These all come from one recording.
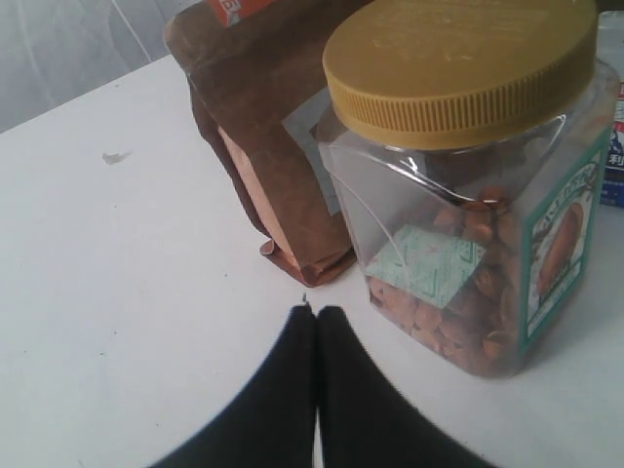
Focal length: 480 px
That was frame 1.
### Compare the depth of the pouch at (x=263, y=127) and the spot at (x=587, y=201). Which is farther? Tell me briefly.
The pouch at (x=263, y=127) is deeper.

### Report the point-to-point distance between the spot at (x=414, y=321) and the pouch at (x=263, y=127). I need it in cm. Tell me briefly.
~12.4 centimeters

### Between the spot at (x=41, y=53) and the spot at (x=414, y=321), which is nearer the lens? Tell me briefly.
The spot at (x=414, y=321).

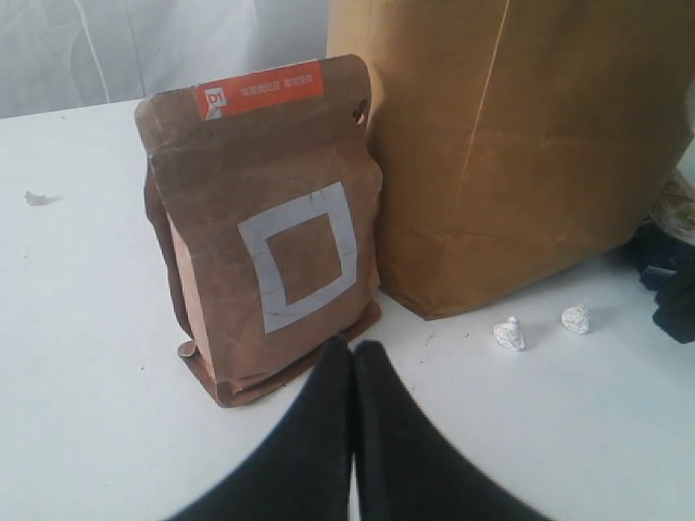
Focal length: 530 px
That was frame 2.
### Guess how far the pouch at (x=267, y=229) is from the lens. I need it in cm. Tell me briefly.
About 25.1 centimeters from the camera.

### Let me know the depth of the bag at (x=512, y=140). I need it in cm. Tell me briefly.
Depth: 27.3 centimeters.

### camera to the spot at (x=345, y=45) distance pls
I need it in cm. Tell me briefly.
Estimated at 30.5 centimeters.

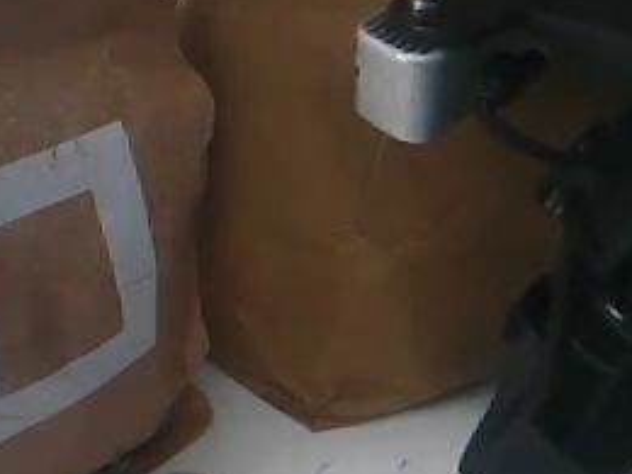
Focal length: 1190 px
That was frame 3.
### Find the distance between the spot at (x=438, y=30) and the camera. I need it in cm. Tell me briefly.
The camera is 25.5 centimeters from the spot at (x=438, y=30).

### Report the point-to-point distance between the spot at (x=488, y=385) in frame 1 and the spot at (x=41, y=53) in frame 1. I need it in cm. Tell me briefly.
approx 71.1 centimeters

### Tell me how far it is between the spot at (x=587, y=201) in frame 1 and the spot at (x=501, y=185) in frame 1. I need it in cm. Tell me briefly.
6.3 centimeters or so.

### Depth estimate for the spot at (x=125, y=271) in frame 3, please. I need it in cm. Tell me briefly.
I'd say 28.3 centimeters.

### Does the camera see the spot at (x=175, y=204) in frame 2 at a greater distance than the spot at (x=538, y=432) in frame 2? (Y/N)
N

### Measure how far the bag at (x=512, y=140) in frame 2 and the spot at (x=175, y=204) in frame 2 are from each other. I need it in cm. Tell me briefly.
Close to 16.7 centimeters.

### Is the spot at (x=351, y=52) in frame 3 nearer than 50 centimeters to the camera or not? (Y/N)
Y

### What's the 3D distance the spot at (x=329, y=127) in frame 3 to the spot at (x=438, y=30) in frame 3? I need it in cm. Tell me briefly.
5.1 centimeters

